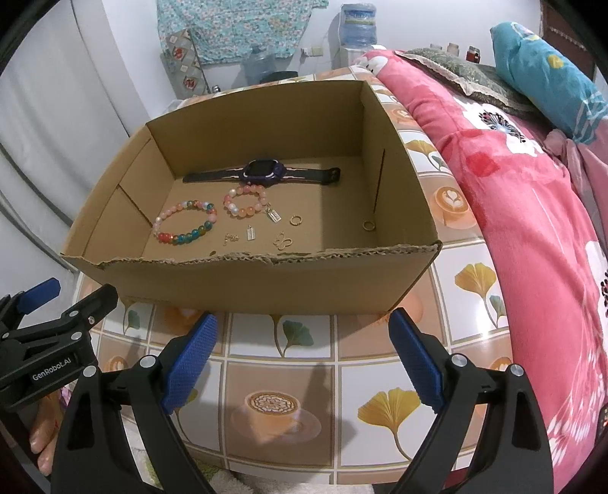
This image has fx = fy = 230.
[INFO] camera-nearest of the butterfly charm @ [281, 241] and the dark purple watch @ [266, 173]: the butterfly charm
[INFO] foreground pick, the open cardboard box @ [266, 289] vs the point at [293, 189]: the open cardboard box @ [266, 289]
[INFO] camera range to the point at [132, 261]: 11.4 cm
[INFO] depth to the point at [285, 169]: 28.3 cm
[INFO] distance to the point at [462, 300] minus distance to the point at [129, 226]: -6.1 cm
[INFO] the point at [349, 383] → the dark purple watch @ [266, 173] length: 24.5 cm
